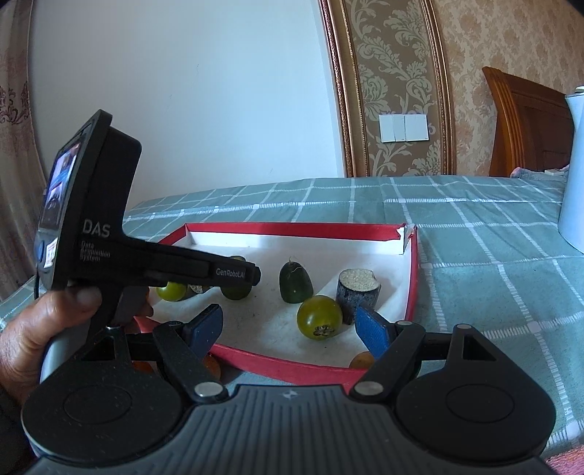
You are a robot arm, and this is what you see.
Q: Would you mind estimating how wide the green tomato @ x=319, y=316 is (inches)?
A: 1.4 in
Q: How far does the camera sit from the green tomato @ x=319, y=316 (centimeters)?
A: 18.9 cm
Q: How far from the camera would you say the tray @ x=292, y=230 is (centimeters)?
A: 33.0 cm
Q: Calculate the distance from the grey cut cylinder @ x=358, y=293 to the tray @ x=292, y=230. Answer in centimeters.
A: 15.0 cm
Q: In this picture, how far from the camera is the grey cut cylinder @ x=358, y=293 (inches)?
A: 7.8 in
